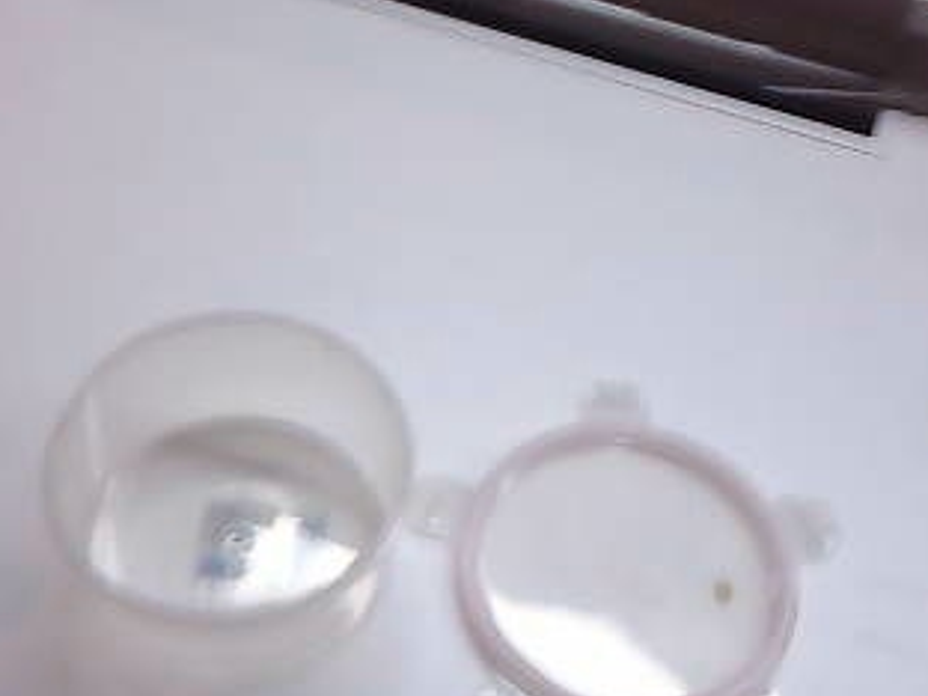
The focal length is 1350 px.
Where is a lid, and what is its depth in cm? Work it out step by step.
Position in the image: (623, 566)
Edges: (455, 563), (796, 576)
Size in pixels = √((796 − 455)² + (576 − 563)²) = 341 px
True size ≈ 15.3 cm
Depth = focal length × true size ÷ size in pixels = 1350 × 15.3 ÷ 341 = 60.6 cm
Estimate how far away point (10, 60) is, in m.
0.790
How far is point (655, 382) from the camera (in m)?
0.674
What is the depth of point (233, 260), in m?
0.710
